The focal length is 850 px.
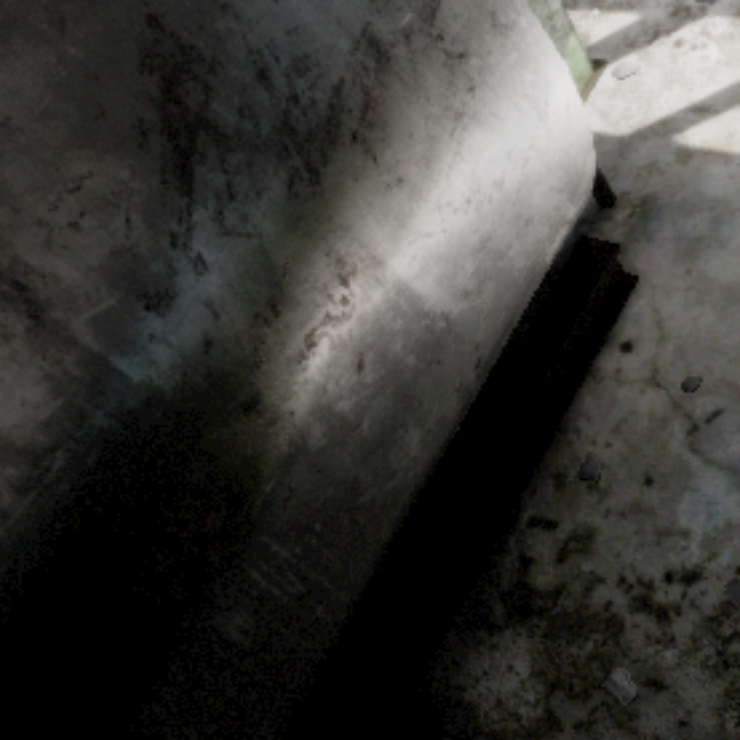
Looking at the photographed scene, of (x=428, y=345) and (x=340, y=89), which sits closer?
(x=340, y=89)

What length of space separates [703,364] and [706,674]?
1.57m

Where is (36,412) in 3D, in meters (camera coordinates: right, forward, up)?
(-0.95, 2.59, -0.11)

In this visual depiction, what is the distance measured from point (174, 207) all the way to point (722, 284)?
3224 mm

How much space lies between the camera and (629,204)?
17.1 ft

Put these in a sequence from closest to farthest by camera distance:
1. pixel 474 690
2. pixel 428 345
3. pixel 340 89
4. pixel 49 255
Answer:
pixel 49 255 < pixel 340 89 < pixel 428 345 < pixel 474 690

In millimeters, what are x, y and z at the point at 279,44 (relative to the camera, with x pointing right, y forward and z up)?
(-284, 2740, 1059)

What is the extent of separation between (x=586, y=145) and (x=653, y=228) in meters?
1.53

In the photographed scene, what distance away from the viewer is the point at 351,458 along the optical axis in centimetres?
322

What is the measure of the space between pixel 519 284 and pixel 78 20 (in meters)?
2.04

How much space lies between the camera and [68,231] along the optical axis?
2595 mm

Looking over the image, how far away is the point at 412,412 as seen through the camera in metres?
3.41

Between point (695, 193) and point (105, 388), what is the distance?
3777 millimetres

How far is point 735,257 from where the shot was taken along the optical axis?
4633 millimetres

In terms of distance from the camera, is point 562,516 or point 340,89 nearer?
point 340,89

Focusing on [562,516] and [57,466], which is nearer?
[57,466]

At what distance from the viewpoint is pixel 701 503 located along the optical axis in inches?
164

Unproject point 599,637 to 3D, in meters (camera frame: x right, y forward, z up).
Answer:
(1.14, 4.19, -1.30)

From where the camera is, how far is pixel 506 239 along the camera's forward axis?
3458mm

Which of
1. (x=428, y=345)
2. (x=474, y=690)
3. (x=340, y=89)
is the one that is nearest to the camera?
(x=340, y=89)

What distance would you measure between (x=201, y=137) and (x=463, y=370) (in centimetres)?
152

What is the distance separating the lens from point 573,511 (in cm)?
455

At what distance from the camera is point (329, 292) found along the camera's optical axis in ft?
9.59
